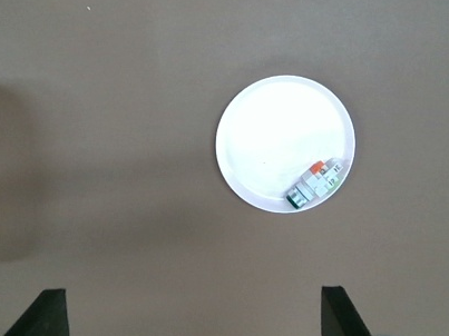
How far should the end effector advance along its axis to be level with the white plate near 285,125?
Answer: around 16.8 inches
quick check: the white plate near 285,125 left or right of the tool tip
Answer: right
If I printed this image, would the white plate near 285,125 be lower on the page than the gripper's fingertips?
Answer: no
